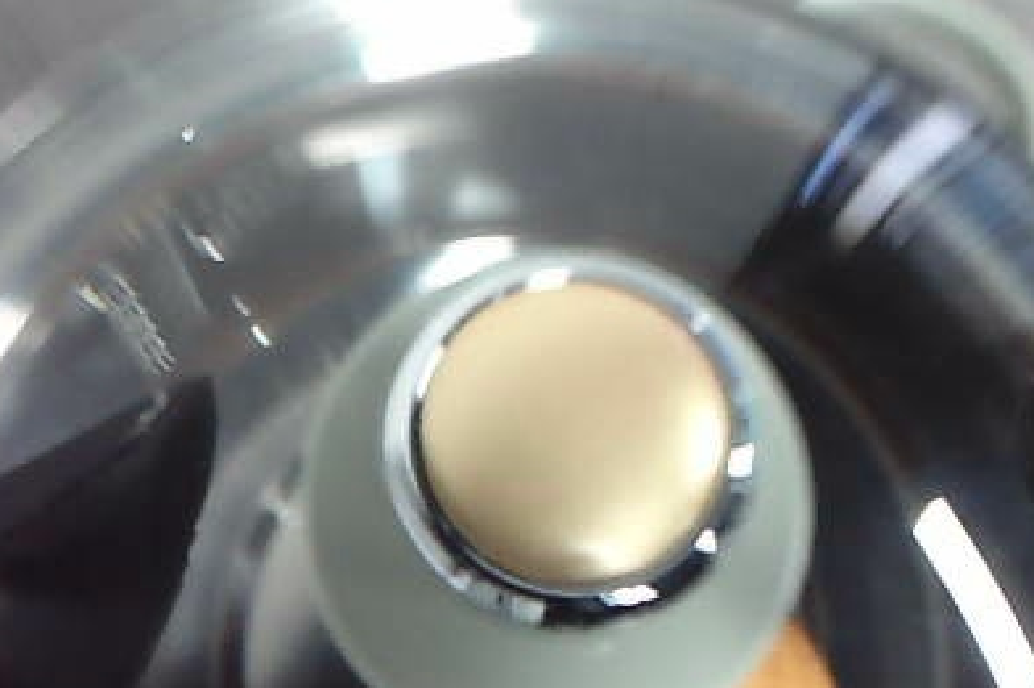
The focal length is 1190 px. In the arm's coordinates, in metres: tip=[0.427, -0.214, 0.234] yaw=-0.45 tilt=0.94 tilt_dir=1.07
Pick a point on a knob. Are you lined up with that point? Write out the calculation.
Knob: at (565, 510)
Going straight down, the gripper lands at: (611, 469)
Offset right in the image ~ -0.006 m
Offset up in the image ~ -0.005 m
Image right, in the arm's axes = (cos(yaw), sin(yaw)) = (cos(-0.45), sin(-0.45)) = (0.900, -0.435)
Image up, in the arm's axes = (-sin(yaw), cos(yaw)) = (0.435, 0.900)
Move = offset right * image right + offset up * image up = -0.006 * (0.900, -0.435) + (-0.005) * (0.435, 0.900) = (-0.008, -0.002) m
New position = tip + move = (0.427, -0.214) + (-0.008, -0.002) = (0.419, -0.216) m
Distance to move = sqrt((-0.008)**2 + (-0.002)**2) = 0.008 m
Lined up (within 0.02 m)? 0.008 < 0.02, so yes
